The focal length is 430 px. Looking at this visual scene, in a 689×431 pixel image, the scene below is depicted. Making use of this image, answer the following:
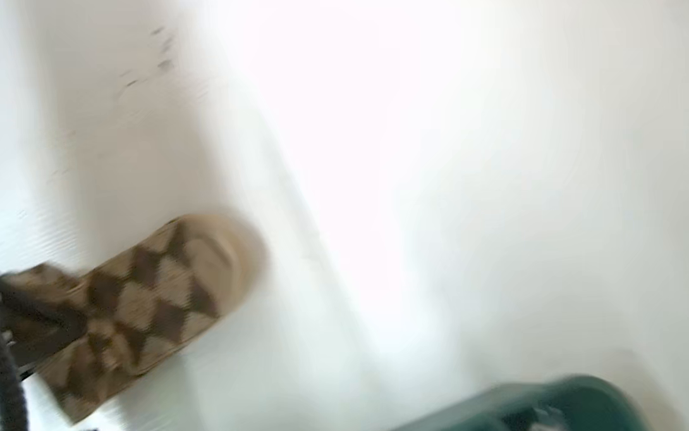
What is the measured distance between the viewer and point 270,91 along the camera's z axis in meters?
0.344

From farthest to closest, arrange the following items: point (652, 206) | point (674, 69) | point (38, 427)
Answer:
point (674, 69) → point (652, 206) → point (38, 427)

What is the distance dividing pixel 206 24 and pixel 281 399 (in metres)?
0.290

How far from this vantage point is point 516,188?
13.19 inches

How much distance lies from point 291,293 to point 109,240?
143 millimetres

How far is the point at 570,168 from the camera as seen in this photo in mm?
343

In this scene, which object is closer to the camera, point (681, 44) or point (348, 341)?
point (348, 341)

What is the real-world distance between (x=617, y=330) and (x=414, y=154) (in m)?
0.182

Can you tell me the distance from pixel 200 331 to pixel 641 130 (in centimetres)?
36.8

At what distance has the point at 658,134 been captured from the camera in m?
0.355

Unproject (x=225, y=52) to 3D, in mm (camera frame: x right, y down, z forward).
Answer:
(-101, -128, 352)

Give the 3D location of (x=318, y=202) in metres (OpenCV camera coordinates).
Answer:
(-0.020, -0.009, 0.322)

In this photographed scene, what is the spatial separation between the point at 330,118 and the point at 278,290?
13.4 centimetres

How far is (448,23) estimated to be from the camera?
37.1 centimetres

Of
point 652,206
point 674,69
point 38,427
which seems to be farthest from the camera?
point 674,69

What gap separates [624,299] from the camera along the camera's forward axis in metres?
0.318

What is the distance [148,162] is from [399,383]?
24.2 cm

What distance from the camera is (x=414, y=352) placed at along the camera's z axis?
0.980ft

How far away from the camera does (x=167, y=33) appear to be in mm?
354

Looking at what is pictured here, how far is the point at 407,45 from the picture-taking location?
0.363 metres

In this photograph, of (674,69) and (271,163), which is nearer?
(271,163)

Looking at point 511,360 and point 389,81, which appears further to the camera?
point 389,81

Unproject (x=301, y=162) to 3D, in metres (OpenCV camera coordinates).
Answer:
(-0.034, -0.039, 0.330)
